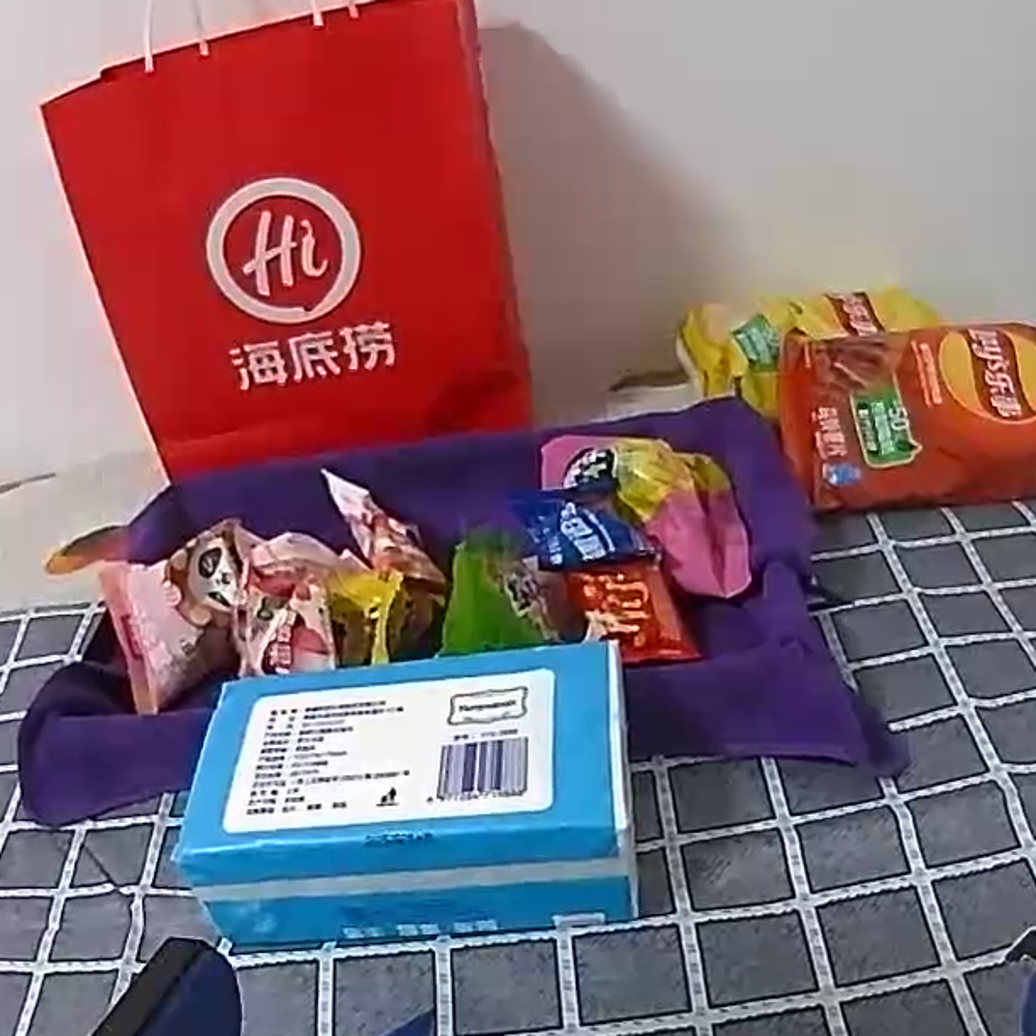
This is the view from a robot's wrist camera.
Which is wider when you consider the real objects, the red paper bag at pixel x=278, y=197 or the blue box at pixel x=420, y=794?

The red paper bag.

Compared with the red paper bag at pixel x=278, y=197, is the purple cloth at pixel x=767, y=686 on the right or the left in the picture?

Right.

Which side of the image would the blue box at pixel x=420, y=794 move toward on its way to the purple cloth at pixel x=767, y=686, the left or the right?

Right.

